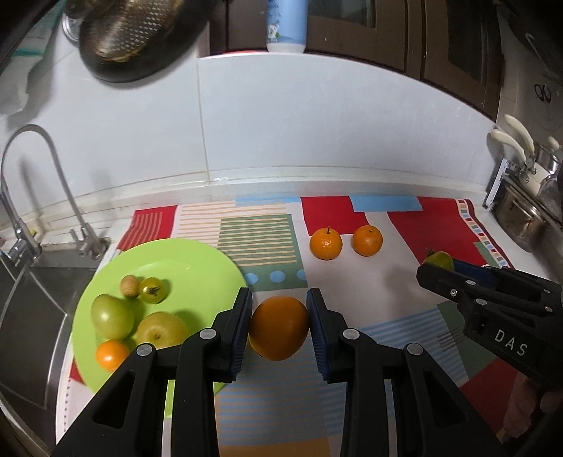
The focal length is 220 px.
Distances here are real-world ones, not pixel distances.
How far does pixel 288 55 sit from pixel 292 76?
0.113 feet

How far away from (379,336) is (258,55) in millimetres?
376

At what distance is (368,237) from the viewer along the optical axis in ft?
0.848

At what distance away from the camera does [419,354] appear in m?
0.058

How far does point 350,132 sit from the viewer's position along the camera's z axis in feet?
1.008

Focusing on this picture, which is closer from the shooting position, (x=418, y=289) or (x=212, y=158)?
(x=418, y=289)

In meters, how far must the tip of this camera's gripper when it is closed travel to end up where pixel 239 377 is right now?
0.097

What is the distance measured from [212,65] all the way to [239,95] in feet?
0.208

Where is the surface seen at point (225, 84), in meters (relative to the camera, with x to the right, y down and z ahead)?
(-0.075, -0.217, 0.240)

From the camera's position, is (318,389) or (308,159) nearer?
(318,389)

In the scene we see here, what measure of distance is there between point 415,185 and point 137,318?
50.3 centimetres

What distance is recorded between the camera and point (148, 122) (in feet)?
0.834

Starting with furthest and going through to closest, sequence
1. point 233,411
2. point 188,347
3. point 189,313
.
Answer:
point 189,313
point 233,411
point 188,347

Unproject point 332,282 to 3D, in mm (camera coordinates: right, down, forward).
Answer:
(62, 51, 243)

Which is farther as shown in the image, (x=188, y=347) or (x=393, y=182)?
(x=393, y=182)

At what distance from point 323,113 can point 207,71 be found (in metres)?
0.183

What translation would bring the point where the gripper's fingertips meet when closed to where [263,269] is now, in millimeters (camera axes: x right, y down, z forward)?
(-18, 1, 126)

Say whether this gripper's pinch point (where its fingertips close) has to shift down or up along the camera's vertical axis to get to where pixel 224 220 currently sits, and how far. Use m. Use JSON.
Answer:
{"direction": "up", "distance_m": 0.063}

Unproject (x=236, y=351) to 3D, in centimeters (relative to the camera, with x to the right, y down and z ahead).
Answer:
(-1.6, 4.1, 7.1)

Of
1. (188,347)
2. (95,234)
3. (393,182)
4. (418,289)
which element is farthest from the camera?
(393,182)

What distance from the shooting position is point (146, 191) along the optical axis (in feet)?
1.062

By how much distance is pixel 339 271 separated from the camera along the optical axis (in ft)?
0.834

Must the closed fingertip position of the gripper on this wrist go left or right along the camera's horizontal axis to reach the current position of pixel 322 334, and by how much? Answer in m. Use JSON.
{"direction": "right", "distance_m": 0.017}

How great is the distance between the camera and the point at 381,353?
67 mm

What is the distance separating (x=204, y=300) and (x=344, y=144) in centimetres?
30.9

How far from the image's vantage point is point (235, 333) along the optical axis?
0.255ft

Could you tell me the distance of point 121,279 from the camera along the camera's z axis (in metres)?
0.200
